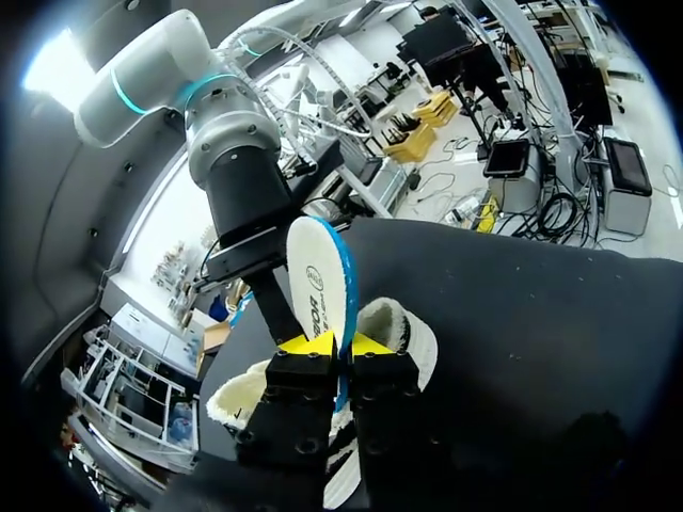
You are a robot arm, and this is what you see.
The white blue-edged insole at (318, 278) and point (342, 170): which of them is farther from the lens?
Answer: point (342, 170)
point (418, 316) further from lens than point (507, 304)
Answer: Yes
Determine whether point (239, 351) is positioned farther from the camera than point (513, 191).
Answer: No
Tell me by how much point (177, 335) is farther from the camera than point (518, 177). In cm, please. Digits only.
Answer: 264.8
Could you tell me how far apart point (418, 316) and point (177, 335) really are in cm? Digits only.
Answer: 479.6
